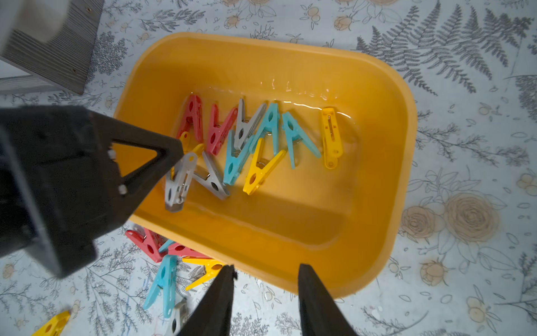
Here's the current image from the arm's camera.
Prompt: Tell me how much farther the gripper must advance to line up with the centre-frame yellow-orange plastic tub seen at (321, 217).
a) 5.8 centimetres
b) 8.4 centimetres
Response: b) 8.4 centimetres

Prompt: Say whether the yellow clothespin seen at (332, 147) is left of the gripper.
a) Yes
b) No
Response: b) No

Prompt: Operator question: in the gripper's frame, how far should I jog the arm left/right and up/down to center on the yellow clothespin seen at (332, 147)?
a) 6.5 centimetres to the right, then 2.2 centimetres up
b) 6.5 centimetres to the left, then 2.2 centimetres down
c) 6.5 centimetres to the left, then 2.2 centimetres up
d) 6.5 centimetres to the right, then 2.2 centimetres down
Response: a) 6.5 centimetres to the right, then 2.2 centimetres up

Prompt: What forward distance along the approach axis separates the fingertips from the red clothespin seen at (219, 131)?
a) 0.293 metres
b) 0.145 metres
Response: b) 0.145 metres

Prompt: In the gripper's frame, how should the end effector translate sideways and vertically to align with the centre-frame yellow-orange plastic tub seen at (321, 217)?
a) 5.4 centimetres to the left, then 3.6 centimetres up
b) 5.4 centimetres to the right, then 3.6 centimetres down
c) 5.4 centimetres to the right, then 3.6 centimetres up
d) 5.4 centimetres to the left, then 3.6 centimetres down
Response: b) 5.4 centimetres to the right, then 3.6 centimetres down

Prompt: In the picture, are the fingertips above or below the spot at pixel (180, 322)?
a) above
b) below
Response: a) above

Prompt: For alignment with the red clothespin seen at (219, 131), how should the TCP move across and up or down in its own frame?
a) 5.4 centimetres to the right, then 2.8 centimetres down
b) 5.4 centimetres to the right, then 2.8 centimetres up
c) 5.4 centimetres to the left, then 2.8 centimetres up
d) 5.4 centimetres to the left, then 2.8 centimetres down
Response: c) 5.4 centimetres to the left, then 2.8 centimetres up

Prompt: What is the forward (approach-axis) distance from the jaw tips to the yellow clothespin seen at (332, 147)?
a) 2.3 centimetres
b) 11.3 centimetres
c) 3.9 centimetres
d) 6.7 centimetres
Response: b) 11.3 centimetres

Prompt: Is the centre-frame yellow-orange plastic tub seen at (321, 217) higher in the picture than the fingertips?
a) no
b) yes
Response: b) yes

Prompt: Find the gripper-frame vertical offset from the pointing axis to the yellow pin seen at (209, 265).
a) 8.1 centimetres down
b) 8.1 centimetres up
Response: a) 8.1 centimetres down

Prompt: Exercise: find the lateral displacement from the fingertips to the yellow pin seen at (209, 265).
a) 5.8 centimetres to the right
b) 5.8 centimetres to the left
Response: b) 5.8 centimetres to the left

